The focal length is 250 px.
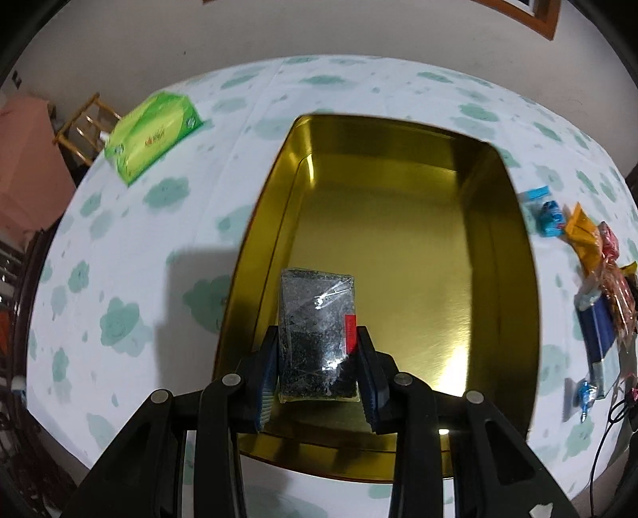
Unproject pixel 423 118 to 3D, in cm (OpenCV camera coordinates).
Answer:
(12.8, -18.4, 23.6)

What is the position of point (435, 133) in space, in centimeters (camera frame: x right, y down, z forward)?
(9.6, -11.2, 16.2)

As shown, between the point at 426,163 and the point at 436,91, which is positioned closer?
the point at 426,163

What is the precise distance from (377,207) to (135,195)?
27.9 centimetres

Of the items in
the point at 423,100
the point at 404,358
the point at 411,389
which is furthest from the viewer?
the point at 423,100

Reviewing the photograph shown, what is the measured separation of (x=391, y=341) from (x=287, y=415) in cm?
8.4

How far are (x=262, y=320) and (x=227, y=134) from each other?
0.756 feet

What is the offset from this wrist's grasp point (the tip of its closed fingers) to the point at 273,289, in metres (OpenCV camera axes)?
(-0.031, -0.022, 0.038)

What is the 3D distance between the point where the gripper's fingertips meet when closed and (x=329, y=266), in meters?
0.059

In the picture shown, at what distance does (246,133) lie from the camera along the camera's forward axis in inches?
9.66

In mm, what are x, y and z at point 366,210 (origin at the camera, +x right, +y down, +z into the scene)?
(39, -48, 190)

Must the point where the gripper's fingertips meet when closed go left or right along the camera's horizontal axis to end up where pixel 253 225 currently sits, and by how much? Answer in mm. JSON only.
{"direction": "left", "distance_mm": 36}

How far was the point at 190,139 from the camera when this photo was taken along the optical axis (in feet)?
0.849

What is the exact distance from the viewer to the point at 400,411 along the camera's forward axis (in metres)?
0.067

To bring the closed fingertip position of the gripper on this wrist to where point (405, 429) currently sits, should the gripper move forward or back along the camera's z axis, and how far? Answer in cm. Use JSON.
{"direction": "back", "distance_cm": 7.5}

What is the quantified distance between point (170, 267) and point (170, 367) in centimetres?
8.5

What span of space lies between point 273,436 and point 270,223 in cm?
14.1

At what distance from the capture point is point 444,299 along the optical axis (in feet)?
0.520

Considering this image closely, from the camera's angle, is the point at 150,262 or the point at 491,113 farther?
the point at 491,113

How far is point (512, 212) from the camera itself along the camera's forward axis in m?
0.133

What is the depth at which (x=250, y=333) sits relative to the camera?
0.481 ft

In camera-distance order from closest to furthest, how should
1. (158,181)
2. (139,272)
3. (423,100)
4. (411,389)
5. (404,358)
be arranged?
(411,389), (404,358), (139,272), (158,181), (423,100)

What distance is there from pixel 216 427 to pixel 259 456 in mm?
56

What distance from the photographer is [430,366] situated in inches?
5.62

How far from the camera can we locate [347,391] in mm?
101

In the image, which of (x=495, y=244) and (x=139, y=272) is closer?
(x=495, y=244)

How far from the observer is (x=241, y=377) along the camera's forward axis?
7.8 cm
